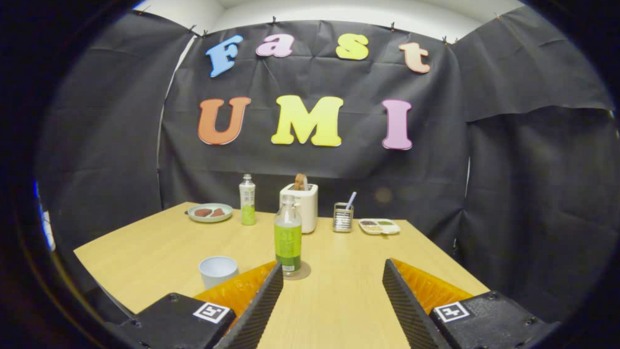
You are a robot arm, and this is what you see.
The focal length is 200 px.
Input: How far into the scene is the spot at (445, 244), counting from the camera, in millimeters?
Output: Looks like 892 mm.
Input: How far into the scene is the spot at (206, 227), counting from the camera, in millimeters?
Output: Looks like 656 mm.
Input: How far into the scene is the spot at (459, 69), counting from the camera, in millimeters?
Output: Looks like 817 mm.
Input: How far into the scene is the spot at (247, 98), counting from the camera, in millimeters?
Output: Looks like 977 mm.
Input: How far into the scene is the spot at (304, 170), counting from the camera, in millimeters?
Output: Looks like 971 mm.
